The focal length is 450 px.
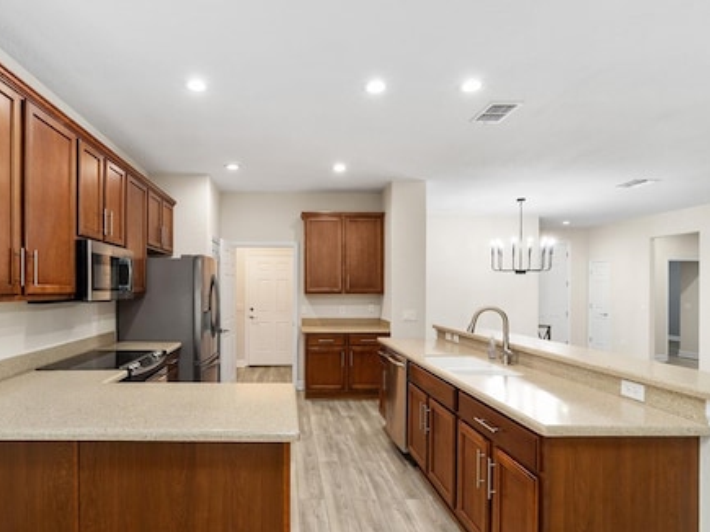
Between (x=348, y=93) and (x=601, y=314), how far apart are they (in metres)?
8.64

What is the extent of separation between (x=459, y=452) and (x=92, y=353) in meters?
2.76

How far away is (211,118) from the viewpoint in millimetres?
3445

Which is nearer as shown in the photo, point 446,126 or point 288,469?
point 288,469

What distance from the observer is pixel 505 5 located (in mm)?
2283

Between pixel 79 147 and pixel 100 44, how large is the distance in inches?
24.3

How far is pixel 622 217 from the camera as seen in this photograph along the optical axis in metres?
9.03

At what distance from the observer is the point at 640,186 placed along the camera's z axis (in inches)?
251

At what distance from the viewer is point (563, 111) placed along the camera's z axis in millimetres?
3656

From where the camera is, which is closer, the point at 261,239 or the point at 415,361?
the point at 415,361

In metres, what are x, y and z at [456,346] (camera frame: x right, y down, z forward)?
(0.85, 0.71, 4.00)

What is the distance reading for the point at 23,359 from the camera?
2.48 metres

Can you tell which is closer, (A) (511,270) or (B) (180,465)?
(B) (180,465)

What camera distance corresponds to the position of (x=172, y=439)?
1485 mm

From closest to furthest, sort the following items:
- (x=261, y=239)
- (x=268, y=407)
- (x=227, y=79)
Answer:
(x=268, y=407) → (x=227, y=79) → (x=261, y=239)

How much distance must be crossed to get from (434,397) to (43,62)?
10.4 feet

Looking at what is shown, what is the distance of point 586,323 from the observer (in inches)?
397

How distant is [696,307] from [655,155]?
6.96m

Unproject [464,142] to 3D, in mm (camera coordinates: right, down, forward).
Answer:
(948, -1093, 4306)

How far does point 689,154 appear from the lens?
494 cm

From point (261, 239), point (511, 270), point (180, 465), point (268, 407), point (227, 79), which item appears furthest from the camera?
point (511, 270)

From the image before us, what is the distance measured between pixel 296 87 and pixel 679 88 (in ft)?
8.23

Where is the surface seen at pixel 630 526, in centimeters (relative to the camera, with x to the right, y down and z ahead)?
(102, 99, 178)
